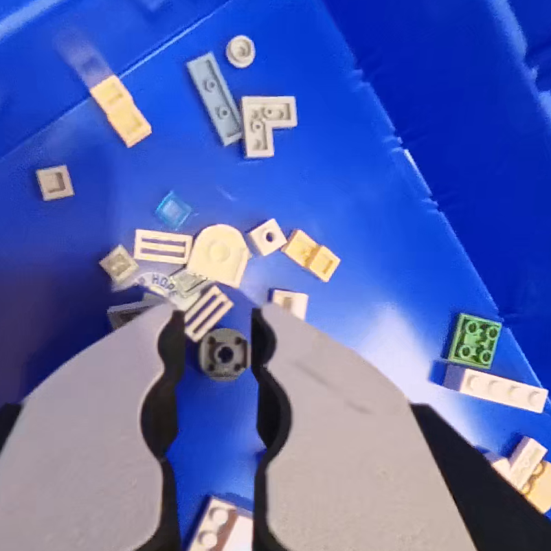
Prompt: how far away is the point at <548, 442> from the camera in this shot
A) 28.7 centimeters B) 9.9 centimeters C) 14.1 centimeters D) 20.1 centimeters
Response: D) 20.1 centimeters

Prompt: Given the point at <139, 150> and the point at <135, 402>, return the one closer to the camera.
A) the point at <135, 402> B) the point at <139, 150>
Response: A) the point at <135, 402>

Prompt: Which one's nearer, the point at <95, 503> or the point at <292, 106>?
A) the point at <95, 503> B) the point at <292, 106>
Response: A) the point at <95, 503>

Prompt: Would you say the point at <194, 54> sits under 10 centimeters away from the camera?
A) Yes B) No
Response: B) No

